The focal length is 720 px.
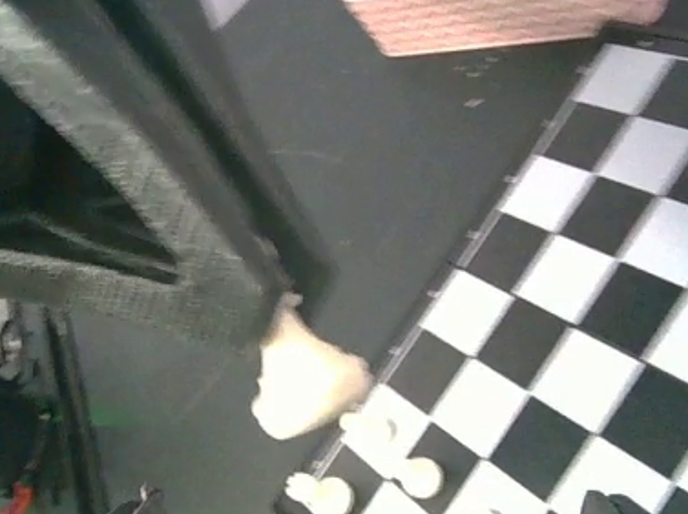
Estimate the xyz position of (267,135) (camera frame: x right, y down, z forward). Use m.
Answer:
(-0.052, -0.082, 0.489)

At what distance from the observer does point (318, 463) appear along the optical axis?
0.32 metres

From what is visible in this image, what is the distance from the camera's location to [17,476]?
439 millimetres

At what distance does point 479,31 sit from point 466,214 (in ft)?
0.36

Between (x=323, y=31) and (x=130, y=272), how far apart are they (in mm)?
423

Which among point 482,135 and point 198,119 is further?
point 482,135

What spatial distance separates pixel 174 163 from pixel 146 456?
13.53 inches

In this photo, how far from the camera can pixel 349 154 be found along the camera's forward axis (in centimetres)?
43.3

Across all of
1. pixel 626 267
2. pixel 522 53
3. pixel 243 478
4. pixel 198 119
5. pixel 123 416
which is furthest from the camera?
pixel 123 416

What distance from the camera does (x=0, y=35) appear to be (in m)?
0.11

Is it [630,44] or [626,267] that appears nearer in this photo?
[626,267]

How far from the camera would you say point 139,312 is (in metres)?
0.12

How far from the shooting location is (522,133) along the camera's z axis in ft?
1.19

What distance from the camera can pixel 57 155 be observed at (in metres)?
0.14

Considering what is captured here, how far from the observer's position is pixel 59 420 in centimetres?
45.7

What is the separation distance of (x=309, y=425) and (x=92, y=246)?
0.05 m

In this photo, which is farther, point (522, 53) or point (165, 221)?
point (522, 53)

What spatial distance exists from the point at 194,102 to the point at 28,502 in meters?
0.40

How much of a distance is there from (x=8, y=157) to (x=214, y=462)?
28.1 centimetres

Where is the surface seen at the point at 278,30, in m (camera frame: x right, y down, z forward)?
(-0.049, -0.171, 0.546)

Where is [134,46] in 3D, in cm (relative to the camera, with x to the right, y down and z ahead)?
(-3.9, -3.9, 13.3)

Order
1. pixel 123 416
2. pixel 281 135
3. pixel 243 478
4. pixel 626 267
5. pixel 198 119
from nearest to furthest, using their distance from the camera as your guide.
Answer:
1. pixel 198 119
2. pixel 626 267
3. pixel 243 478
4. pixel 123 416
5. pixel 281 135

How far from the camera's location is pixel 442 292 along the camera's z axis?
32.8 centimetres
